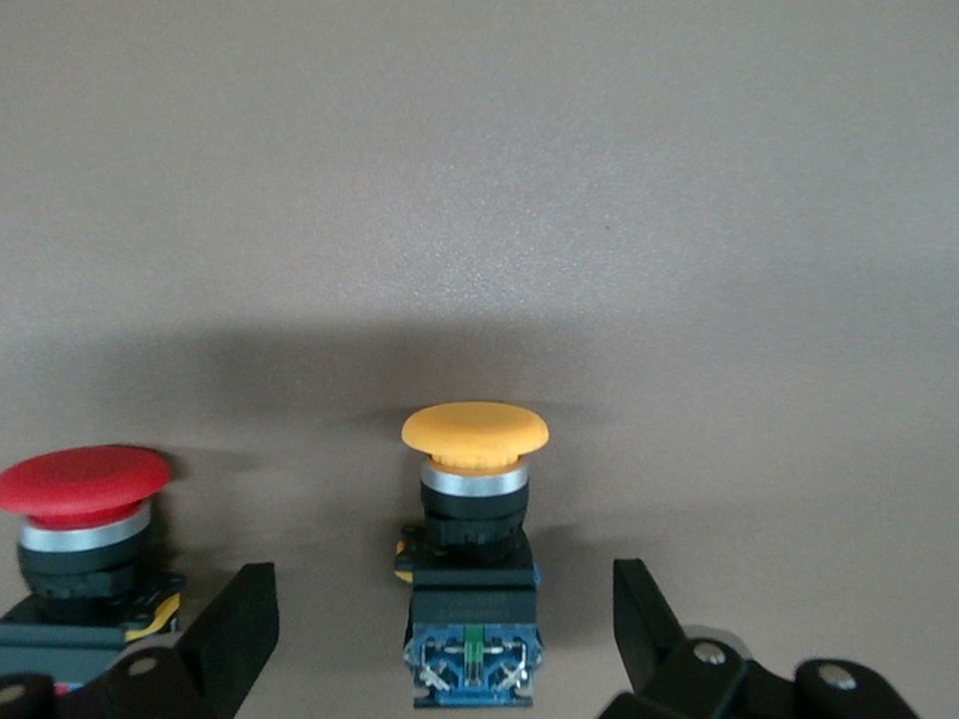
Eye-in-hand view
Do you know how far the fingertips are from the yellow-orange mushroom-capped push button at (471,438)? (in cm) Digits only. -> 4.1
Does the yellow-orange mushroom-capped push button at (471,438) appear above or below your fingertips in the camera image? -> above
